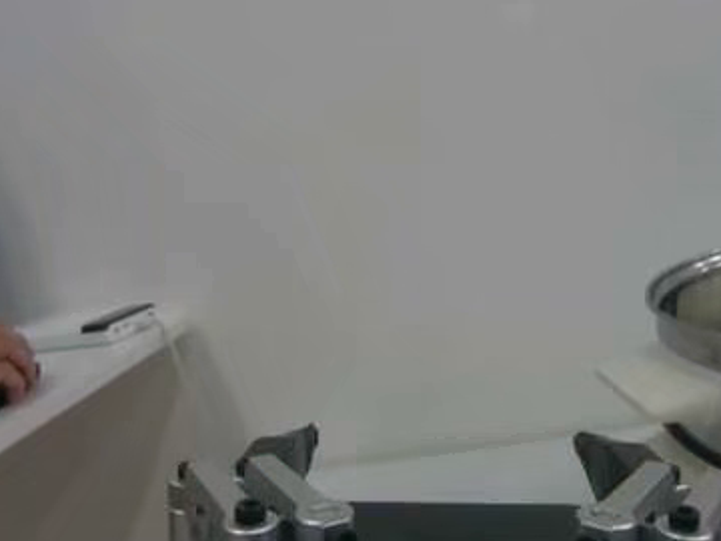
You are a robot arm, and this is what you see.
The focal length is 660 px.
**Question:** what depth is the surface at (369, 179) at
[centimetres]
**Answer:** About 70.2 centimetres from the camera.

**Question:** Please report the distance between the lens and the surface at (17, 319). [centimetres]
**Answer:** It's 81.0 centimetres away.

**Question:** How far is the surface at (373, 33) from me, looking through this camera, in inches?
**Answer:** 26.6 inches or so.

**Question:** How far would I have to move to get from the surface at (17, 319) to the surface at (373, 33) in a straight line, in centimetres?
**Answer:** Around 52.9 centimetres, point to point.

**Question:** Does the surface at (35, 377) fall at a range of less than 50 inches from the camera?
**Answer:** Yes

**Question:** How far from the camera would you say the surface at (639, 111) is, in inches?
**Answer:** Approximately 25.0 inches.

